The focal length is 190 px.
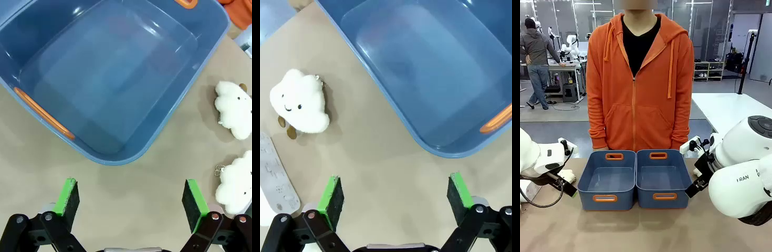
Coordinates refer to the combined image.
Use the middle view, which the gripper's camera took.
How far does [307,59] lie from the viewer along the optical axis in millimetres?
283

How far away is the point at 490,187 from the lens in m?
0.22

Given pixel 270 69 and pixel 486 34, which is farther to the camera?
pixel 270 69

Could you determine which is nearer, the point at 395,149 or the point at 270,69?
the point at 395,149

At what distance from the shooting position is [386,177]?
0.24 meters

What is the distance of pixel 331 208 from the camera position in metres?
0.11

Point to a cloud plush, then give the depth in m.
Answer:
(302, 102), 0.228 m

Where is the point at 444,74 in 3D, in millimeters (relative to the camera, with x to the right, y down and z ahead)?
(76, -69, 238)

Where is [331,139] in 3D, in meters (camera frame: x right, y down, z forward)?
(-0.077, 0.018, 0.259)

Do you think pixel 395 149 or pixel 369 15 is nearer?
pixel 395 149

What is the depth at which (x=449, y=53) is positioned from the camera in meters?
0.24

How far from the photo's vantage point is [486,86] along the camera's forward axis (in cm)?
22.7

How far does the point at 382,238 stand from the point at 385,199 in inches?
2.32

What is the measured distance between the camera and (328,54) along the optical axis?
277 mm

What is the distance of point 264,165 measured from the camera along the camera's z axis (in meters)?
0.22

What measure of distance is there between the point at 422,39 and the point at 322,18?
0.18 meters

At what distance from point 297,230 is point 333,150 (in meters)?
0.17

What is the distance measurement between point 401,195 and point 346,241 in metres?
0.11
